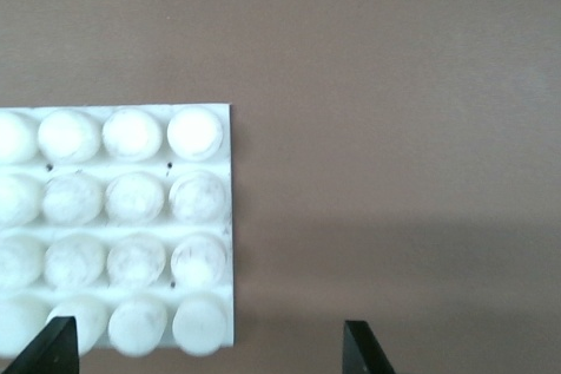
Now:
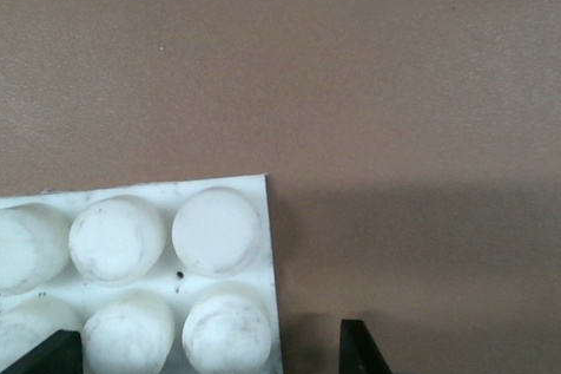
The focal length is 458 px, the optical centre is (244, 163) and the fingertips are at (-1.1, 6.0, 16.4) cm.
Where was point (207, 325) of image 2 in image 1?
[185, 187]
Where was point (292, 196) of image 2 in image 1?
[247, 120]
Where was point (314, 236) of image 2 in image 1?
[259, 148]
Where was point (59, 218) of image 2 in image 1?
[95, 122]
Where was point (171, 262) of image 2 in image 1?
[165, 155]
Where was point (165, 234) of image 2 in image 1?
[162, 134]
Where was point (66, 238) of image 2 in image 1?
[100, 131]
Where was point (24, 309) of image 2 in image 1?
[70, 175]
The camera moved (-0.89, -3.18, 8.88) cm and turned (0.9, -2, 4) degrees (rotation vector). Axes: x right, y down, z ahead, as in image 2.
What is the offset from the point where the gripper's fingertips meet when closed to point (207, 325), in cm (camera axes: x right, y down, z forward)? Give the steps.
Same point in image 1: (185, 187)
Lens distortion: small
With the camera's turn undone = (185, 187) rotated by (-0.9, 2, -4) degrees = (203, 198)
Shift in y = 198 - 325 = -127 px
Pixels from centre = 198 - 163 = 35 px
Depth = (focal length * move down - pixels from centre * move ahead) / shift = (458 * (-3.18) - 35 * 8.88) / (-127) = (-1456.44 - 310.8) / (-127) = -1767.24 / (-127) = 13.9 cm
Right of the camera = (x - centre x) * depth / focal length = (207 - 244) * 13.9 / 458 = -1.1 cm
Down from the camera = (y - centre y) * depth / focal length = (325 - 163) * 13.9 / 458 = 4.9 cm
Offset = (right, down, depth) - fingertips = (-1.1, 4.9, 13.9) - (-1.1, 6.0, 16.4) = (0.0, -1.1, -2.5) cm
Is that point where the fingertips would close? maybe
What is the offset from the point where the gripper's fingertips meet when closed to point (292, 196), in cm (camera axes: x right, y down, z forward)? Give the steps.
Same point in image 1: (247, 120)
Lens distortion: small
With the camera's turn undone = (247, 120) rotated by (-0.9, 2, -4) degrees = (260, 127)
Shift in y = 127 - 196 = -69 px
Pixels from centre = 127 - 163 = -36 px
Depth = (focal length * move down - pixels from centre * move ahead) / shift = (458 * (-3.18) - (-36) * 8.88) / (-69) = (-1456.44 - (-319.68)) / (-69) = -1136.76 / (-69) = 16.5 cm
Right of the camera = (x - centre x) * depth / focal length = (292 - 244) * 16.5 / 458 = 1.7 cm
Down from the camera = (y - centre y) * depth / focal length = (196 - 163) * 16.5 / 458 = 1.2 cm
Offset = (right, down, depth) - fingertips = (1.7, 1.2, 16.5) - (-1.1, 6.0, 16.4) = (2.8, -4.8, 0.1) cm
Is that point where the fingertips would close? no
